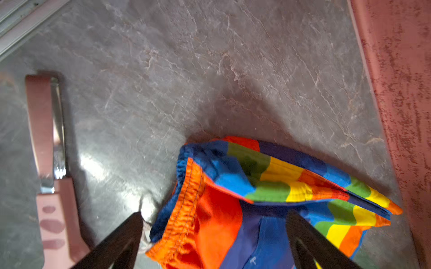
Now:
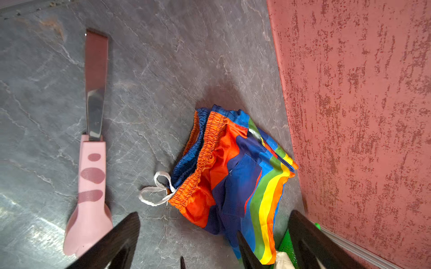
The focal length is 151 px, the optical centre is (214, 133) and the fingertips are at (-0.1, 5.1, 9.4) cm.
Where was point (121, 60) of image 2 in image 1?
[78, 97]
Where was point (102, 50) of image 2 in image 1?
[43, 94]
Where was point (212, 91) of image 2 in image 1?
[212, 109]
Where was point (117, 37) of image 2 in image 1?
[69, 72]
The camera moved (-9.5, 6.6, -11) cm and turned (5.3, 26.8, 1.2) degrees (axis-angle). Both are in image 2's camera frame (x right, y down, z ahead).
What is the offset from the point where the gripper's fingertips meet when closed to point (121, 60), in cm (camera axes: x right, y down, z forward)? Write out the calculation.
Match in image 1: (78, 97)
Lens distortion: small
Without the rotation = (78, 97) rotated by (-5.3, -26.8, -1.2) degrees = (-166, 90)
Parallax in x = -166 − 121 = -287 px
Pixels from centre = -166 − 214 = -380 px
Depth = (focal length × move right − pixels from centre × move ahead) ÷ parallax = (151 × (-9.5) − (-380) × (-11)) ÷ (-287) = (-1434.5 − 4180) ÷ (-287) = -5614.5 ÷ (-287) = 19.6 cm
Right of the camera ≈ -12.1 cm
Down from the camera ≈ -8.8 cm
From the fingertips = (right, down, depth) − fingertips = (-12.1, -8.8, 19.6) − (-0.1, 5.1, 9.4) = (-12.0, -13.9, 10.2) cm
Would closing now pinch that exact spot? no
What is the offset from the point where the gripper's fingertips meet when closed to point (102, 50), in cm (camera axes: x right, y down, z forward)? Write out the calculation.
Match in image 1: (43, 94)
Lens distortion: small
Without the rotation = (43, 94) rotated by (-5.3, -26.8, -1.2) degrees = (-342, 71)
Parallax in x = -342 − 102 = -444 px
Pixels from centre = -342 − 214 = -556 px
Depth = (focal length × move right − pixels from centre × move ahead) ÷ parallax = (151 × (-9.5) − (-556) × (-11)) ÷ (-444) = (-1434.5 − 6116) ÷ (-444) = -7550.5 ÷ (-444) = 17.0 cm
Right of the camera ≈ -12.6 cm
Down from the camera ≈ -8.7 cm
From the fingertips = (right, down, depth) − fingertips = (-12.6, -8.7, 17.0) − (-0.1, 5.1, 9.4) = (-12.5, -13.8, 7.6) cm
Would closing now pinch that exact spot? no
